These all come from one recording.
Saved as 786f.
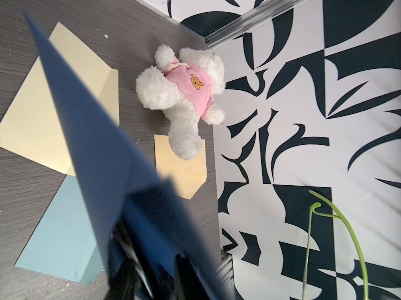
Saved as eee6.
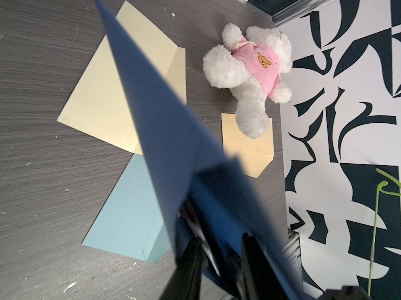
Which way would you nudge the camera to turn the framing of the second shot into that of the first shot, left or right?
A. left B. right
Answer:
B
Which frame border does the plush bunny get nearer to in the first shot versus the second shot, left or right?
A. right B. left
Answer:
B
